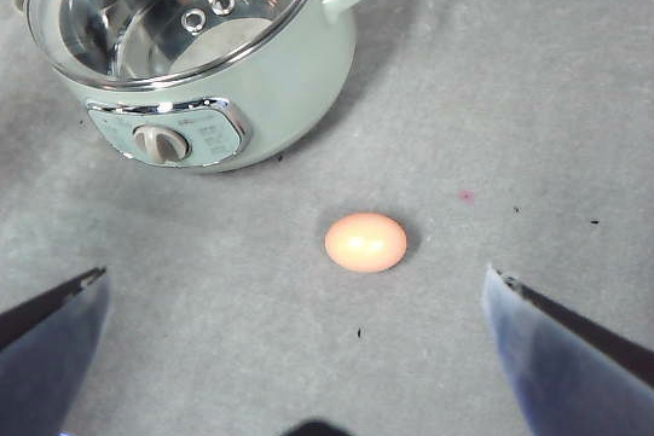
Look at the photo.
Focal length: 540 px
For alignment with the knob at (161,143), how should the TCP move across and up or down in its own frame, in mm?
105 mm left / 45 mm down

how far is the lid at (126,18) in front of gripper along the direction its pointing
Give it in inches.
14.8 in

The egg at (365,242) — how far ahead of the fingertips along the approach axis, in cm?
23.4 cm

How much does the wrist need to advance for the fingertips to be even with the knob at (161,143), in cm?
26.5 cm

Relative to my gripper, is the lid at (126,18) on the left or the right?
left

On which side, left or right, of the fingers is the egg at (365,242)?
right

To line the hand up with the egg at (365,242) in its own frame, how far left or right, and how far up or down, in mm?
39 mm right / 108 mm down

